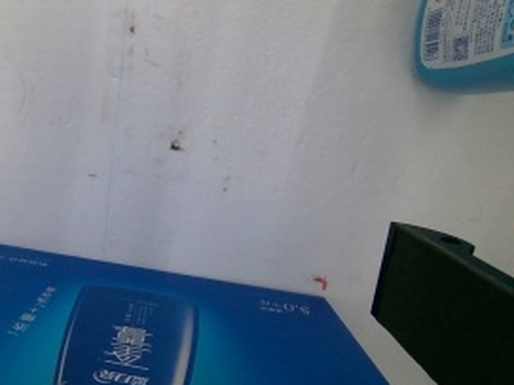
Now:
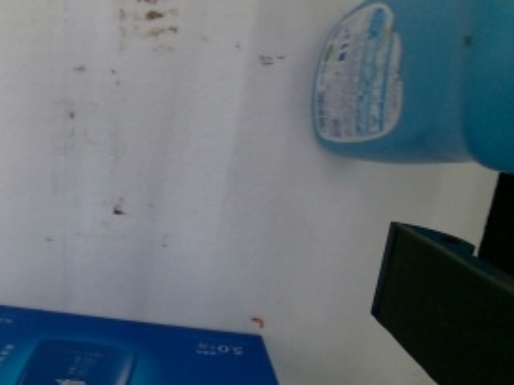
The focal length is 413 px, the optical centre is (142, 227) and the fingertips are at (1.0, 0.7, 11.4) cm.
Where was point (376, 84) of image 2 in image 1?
out of view
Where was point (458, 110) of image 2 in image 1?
out of view
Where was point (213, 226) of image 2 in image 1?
[283, 170]
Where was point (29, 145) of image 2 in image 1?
[79, 62]
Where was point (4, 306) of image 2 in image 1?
[37, 251]
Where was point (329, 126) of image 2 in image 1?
[444, 49]
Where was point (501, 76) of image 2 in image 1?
out of view
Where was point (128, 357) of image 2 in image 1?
[188, 308]
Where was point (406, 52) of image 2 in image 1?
out of view
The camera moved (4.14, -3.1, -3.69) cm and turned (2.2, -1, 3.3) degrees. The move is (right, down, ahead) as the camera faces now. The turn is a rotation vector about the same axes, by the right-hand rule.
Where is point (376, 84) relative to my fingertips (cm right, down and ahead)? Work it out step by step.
Same point in image 1: out of view, so can't triangulate
Estimated depth ≈ 19.2 cm
Right of the camera = (x − centre x) × depth / focal length = (376 − 142) × 19.2 / 413 = 10.9 cm
Down from the camera = (y − centre y) × depth / focal length = (84 − 227) × 19.2 / 413 = -6.6 cm
From the fingertips = (right, down, depth) − fingertips = (10.9, -6.6, 19.2) − (1.0, 0.7, 11.4) = (9.9, -7.3, 7.8) cm
Between the fingers? no
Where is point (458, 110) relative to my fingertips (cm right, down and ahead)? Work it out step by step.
Same point in image 1: out of view, so can't triangulate
Estimated depth ≈ 14.6 cm
Right of the camera = (x − centre x) × depth / focal length = (458 − 142) × 14.6 / 413 = 11.2 cm
Down from the camera = (y − centre y) × depth / focal length = (110 − 227) × 14.6 / 413 = -4.1 cm
From the fingertips = (right, down, depth) − fingertips = (11.2, -4.1, 14.6) − (1.0, 0.7, 11.4) = (10.2, -4.8, 3.2) cm
Between the fingers? no
